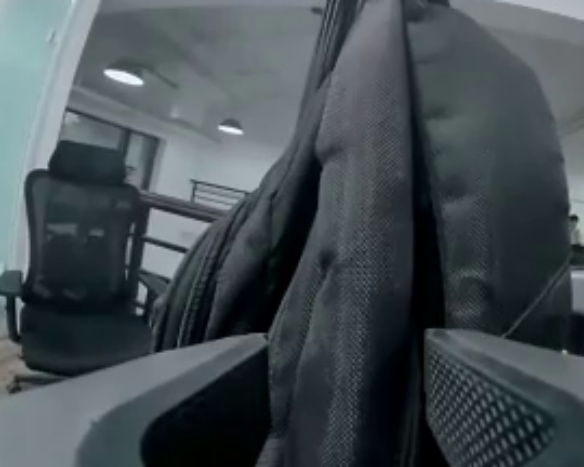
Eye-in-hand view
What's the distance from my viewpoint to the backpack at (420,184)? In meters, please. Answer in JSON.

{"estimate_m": 0.125}

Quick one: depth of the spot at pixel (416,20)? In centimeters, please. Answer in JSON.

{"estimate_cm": 13.2}

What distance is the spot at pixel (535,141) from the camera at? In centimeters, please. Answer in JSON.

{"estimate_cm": 12.4}

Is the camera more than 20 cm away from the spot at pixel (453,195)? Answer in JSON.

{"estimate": false}

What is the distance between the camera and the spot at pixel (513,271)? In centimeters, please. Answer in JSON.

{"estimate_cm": 12.3}

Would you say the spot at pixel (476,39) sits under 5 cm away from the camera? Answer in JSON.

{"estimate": false}

